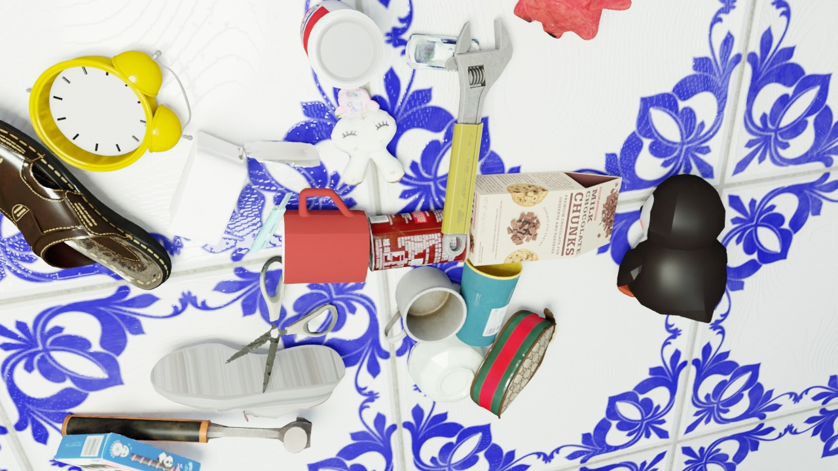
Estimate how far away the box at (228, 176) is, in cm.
65.2
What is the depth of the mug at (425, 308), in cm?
79.3
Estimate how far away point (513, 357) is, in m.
0.83
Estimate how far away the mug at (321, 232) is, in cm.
71.0
